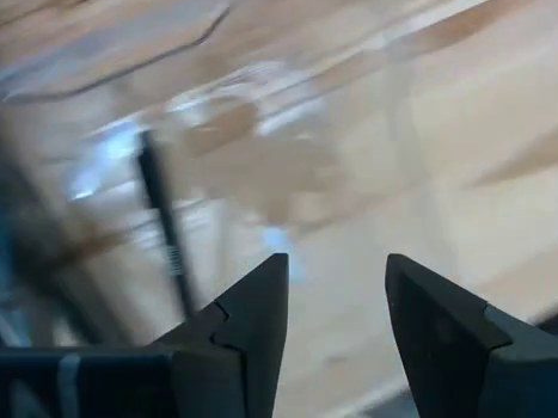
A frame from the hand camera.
1. Measure the gap from the fingertips to the dark stick at (166, 232).
The straight-line distance between the gripper tips and the dark stick at (166, 232) is 15.2 cm.
